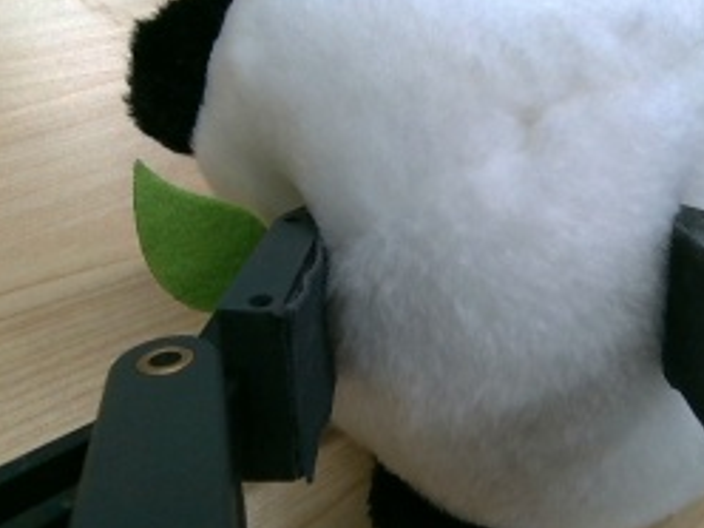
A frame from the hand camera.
Q1. How far off is point x=478, y=183 from whoever took this picture (centimeters)? No need to be exact.
A1. 8

Q2. Which of point x=313, y=7 or point x=1, y=364 is the shorter distance from the camera?
A2. point x=313, y=7

Q3. What's the camera-distance offset of point x=407, y=512 beyond point x=387, y=387 (centimeters)? No need to be exact.
A3. 2

Q4. Find the depth of point x=103, y=509. (in centimeters) No need to be exact.
A4. 5

Q5. Judging from the image, how far is point x=387, y=387 from point x=103, y=509 (centimeters)? No need to be exact.
A5. 4

Q6. does point x=623, y=393 sit further than 20 centimeters away from the lens
True or false?
A6. False.

